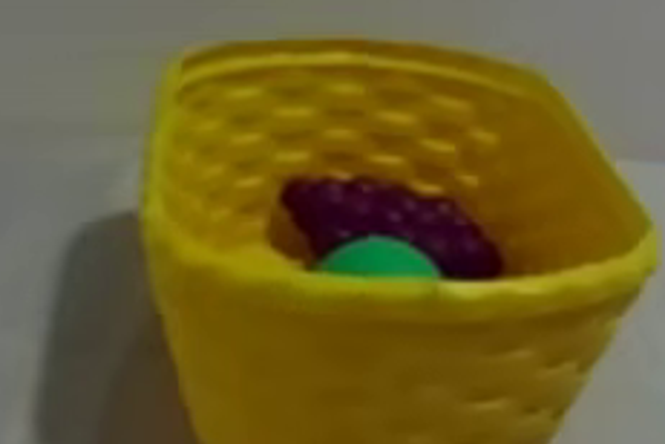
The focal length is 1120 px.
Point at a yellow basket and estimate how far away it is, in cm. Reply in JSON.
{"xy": [395, 396], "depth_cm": 37.0}
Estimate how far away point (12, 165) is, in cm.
67.0
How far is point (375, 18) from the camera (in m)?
0.658
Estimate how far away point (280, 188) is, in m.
0.566
